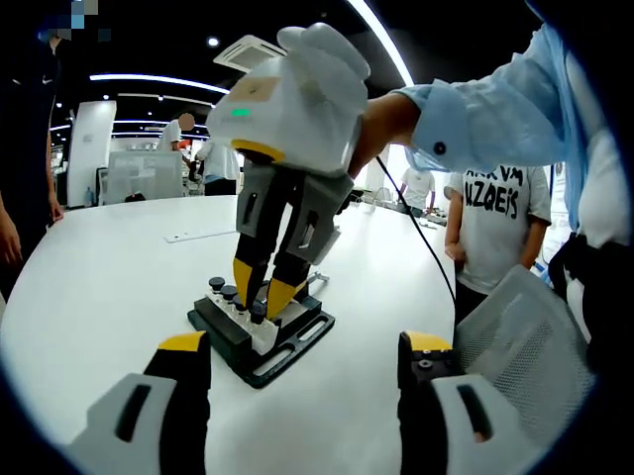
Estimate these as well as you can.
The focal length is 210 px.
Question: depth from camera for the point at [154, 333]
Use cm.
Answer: 17.8

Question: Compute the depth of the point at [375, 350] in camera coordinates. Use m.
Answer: 0.229

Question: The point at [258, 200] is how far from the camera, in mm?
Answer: 152

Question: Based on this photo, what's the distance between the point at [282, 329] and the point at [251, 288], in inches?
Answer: 3.0

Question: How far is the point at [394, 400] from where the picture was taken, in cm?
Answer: 15.6

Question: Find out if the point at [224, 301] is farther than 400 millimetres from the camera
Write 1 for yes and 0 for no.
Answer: 0

